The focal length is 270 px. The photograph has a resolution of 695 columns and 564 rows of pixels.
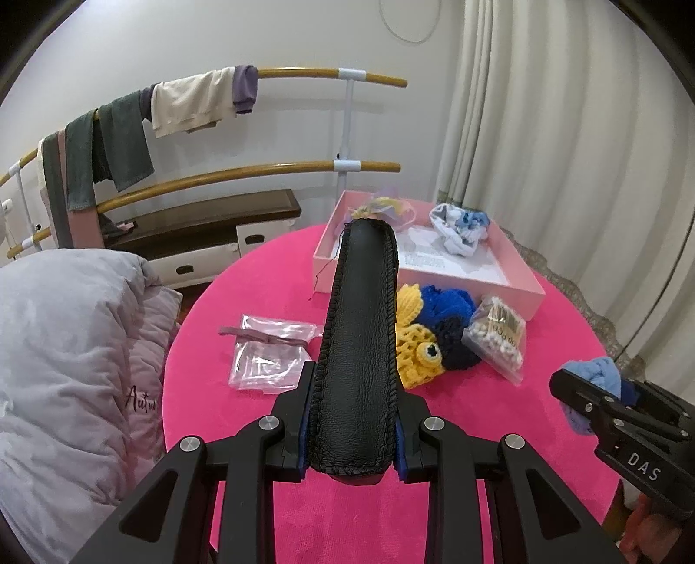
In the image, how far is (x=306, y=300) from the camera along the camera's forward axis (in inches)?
14.37

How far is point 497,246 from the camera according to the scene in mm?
496

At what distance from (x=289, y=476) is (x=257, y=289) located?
0.331 m

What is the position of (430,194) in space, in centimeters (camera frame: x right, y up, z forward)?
(68.7, 82.4, 198.1)

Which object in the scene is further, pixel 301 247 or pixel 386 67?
pixel 386 67

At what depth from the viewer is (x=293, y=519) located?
6.45 inches

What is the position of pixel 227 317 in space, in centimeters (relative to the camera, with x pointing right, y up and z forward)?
(-14.6, -2.3, 32.5)

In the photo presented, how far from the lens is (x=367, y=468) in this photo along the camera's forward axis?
0.228 ft

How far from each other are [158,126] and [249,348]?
4.269ft

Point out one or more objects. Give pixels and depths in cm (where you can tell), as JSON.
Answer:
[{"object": "clothes rail", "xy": [300, 73], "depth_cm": 95.9}, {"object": "clear plastic bag", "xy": [269, 352]}, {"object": "long black leather case", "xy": [361, 339], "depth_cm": 10.4}, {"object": "grey duvet", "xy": [65, 369]}, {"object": "round pink table", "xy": [269, 278], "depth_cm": 39.4}]

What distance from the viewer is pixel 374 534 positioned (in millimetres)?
159

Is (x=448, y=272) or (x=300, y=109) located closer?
(x=448, y=272)

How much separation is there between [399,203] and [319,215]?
54.53 inches

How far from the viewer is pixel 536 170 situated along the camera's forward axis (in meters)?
0.941

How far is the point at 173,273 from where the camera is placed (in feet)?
4.436

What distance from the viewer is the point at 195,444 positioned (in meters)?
0.063

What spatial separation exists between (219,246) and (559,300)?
1.464 meters

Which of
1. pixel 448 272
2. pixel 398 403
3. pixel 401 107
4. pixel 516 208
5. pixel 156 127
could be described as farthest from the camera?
pixel 401 107
